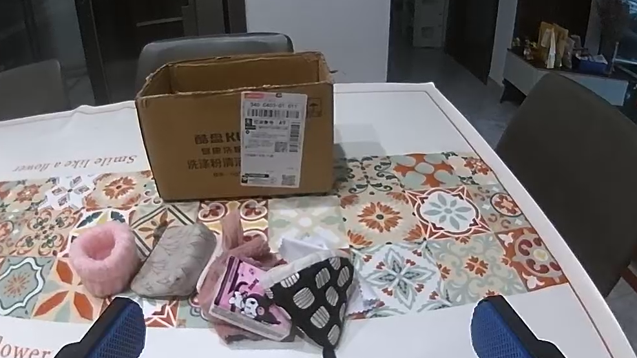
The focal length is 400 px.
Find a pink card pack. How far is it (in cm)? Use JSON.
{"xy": [241, 302], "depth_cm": 32.3}
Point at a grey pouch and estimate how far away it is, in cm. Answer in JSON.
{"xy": [180, 255], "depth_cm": 38.7}
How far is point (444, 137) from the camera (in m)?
0.64
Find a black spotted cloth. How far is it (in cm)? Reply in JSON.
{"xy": [313, 296], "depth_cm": 31.8}
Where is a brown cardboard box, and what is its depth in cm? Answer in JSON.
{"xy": [188, 106], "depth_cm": 43.4}
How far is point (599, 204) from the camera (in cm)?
43.2
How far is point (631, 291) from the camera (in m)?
1.18
